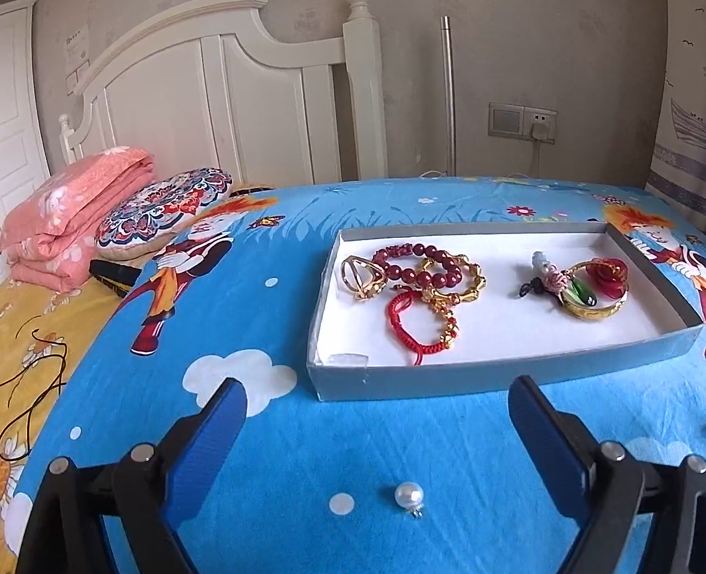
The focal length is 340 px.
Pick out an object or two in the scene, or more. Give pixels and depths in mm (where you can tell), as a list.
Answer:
- grey box lid (418, 384): 187 mm
- red cord bracelet (407, 320)
- dark red bead bracelet (424, 262)
- white headboard (224, 90): 830 mm
- patterned cushion (163, 212): 623 mm
- folded pink quilt (69, 218)

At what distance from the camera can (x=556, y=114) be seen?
66.3 cm

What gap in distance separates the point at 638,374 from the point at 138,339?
41.5 centimetres

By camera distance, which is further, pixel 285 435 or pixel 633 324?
pixel 633 324

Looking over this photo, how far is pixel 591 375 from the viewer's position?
18.3 centimetres

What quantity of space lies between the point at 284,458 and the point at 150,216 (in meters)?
0.642

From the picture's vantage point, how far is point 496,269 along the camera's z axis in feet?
0.947

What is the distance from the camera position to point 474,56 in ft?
2.144

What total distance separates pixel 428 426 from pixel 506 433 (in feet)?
0.150

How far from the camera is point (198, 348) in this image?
0.842ft

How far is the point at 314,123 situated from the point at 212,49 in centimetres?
41.4

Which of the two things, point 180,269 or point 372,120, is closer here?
point 180,269

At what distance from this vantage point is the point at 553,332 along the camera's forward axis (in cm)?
22.1

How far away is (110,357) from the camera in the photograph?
25.6 centimetres

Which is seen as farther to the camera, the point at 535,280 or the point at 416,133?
the point at 416,133

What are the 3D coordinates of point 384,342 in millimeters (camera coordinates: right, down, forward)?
(22, 39, 237)

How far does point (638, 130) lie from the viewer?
0.587 meters

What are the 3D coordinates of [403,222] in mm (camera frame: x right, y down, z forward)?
(60, -78, 401)
